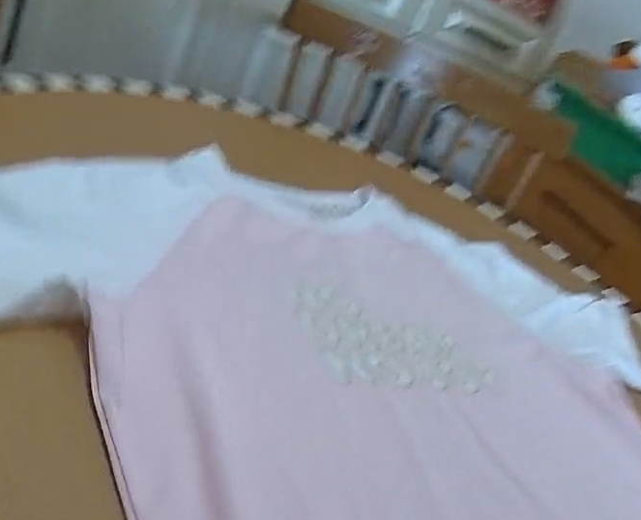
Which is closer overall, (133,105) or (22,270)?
(22,270)

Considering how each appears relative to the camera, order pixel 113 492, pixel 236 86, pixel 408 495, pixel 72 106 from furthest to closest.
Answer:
pixel 236 86 → pixel 72 106 → pixel 408 495 → pixel 113 492

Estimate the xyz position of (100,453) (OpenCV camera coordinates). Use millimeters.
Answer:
(-87, 76, 270)

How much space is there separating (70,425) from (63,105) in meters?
0.39

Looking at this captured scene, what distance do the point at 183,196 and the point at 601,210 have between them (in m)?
0.92

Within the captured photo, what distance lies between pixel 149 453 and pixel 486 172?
124.3 centimetres

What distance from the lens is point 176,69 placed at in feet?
4.39

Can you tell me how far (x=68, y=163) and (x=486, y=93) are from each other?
28.50 inches

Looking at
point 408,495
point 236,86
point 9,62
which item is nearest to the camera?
point 408,495

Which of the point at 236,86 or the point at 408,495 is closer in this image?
the point at 408,495

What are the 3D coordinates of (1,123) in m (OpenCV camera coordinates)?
(-0.237, -0.112, 0.507)

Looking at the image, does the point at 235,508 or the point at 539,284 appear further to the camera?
the point at 539,284

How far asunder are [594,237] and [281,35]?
2.325ft

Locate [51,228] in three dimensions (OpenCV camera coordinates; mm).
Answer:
(-152, -21, 392)

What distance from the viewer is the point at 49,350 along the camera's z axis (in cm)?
31.0

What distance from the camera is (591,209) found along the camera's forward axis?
122.7 cm

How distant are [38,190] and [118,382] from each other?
0.17 meters

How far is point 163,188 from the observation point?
19.97 inches

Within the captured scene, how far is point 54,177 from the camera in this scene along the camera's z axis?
449 millimetres

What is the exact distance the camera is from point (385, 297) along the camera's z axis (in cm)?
51.4

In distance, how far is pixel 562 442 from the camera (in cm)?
45.8

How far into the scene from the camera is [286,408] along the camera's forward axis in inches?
13.75

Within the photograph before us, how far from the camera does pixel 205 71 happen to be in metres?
1.37
